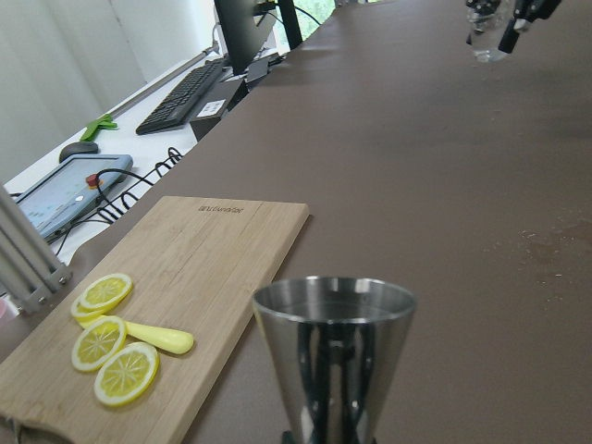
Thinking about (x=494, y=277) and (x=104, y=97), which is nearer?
(x=494, y=277)

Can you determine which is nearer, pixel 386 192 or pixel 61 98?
pixel 386 192

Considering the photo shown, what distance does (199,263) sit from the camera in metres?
0.498

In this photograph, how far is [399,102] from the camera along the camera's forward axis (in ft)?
2.410

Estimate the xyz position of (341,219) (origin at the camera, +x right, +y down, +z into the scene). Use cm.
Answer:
(5.5, -0.6, 52.5)

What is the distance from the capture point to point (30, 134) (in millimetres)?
2437

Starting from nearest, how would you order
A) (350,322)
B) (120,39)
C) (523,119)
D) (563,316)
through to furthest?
1. (350,322)
2. (563,316)
3. (523,119)
4. (120,39)

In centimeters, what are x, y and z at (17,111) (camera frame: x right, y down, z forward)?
(-154.2, -62.4, 236.3)

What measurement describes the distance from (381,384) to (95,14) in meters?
2.485

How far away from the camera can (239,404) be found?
0.365 metres

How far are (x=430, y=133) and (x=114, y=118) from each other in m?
1.072

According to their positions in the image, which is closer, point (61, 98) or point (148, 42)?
point (148, 42)

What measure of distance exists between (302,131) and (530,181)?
0.372 metres

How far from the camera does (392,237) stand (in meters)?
0.478

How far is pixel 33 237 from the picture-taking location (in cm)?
51.0

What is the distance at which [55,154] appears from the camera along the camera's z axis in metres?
1.222

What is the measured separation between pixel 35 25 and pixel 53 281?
2.285m

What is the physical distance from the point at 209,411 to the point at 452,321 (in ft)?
0.734

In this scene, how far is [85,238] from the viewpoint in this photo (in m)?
0.781

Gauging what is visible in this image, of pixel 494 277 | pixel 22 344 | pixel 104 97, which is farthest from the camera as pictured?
pixel 104 97

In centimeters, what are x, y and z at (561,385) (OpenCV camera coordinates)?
(19.4, 11.8, 31.3)

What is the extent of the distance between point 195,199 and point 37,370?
28.5 centimetres

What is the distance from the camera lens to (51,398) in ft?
1.294
